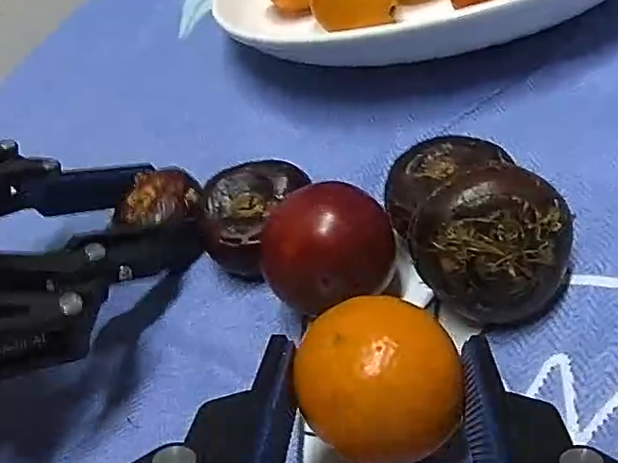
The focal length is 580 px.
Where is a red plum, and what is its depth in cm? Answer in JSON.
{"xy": [327, 243], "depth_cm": 15.1}
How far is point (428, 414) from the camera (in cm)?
11.0
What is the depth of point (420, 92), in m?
0.23
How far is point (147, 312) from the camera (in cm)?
19.9
